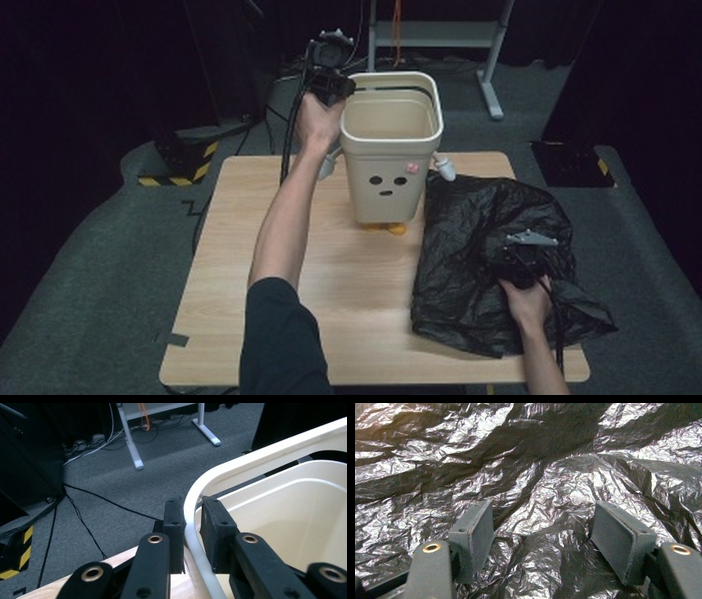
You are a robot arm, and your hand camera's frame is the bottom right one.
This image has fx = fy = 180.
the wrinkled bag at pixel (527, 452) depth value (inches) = 6.0
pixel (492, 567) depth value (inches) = 4.9
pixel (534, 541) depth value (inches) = 5.3
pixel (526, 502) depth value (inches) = 5.7
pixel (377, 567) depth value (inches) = 5.2
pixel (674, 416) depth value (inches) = 5.9
